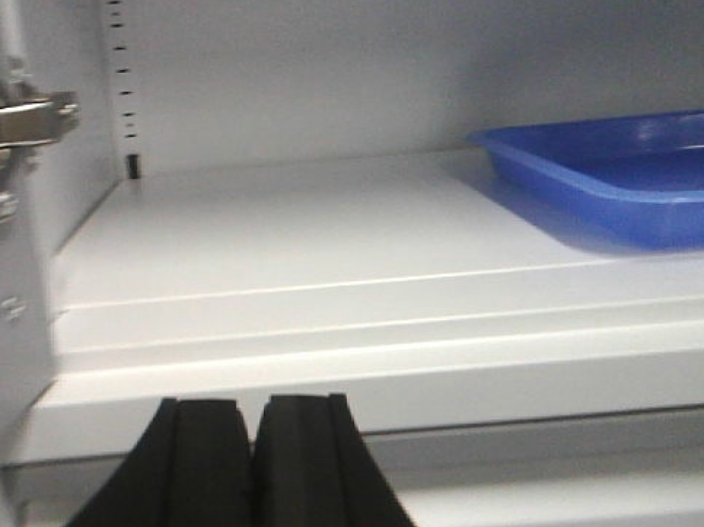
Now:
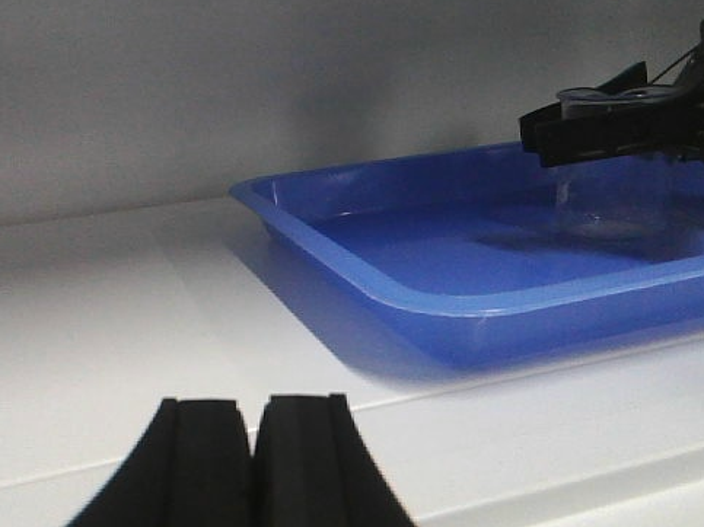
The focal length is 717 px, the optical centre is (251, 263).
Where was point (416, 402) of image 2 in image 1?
[618, 262]
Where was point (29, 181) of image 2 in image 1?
[308, 128]
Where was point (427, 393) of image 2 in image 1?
[627, 258]
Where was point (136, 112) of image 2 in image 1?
[394, 76]
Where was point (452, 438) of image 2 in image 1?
[642, 279]
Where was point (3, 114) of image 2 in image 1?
[295, 76]
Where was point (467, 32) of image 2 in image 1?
[697, 9]
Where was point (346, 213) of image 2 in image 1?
[571, 154]
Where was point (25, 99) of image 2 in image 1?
[311, 65]
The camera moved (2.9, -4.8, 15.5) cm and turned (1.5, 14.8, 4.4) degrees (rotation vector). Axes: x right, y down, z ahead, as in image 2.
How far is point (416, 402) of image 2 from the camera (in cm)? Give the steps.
In image 1: (618, 262)
Lens distortion: small
Without the rotation = (618, 262) rotated by (-1.5, -14.8, -4.4) degrees = (407, 261)
Disparity in y = 261 - 402 = -141 px
Pixels from centre = 261 - 263 = -2 px
Depth = (focal length · move down - pixels from centre · move ahead) / disparity = (717 · (-4.8) - (-2) · 15.5) / (-141) = (-3441.6 - (-31)) / (-141) = -3410.6 / (-141) = 24.2 cm
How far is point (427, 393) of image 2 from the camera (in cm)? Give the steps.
In image 1: (627, 258)
Lens distortion: small
Without the rotation = (627, 258) rotated by (-1.5, -14.8, -4.4) degrees = (414, 257)
Disparity in y = 257 - 393 = -136 px
Pixels from centre = 257 - 263 = -6 px
Depth = (focal length · move down - pixels from centre · move ahead) / disparity = (717 · (-4.8) - (-6) · 15.5) / (-136) = (-3441.6 - (-93)) / (-136) = -3348.6 / (-136) = 24.6 cm
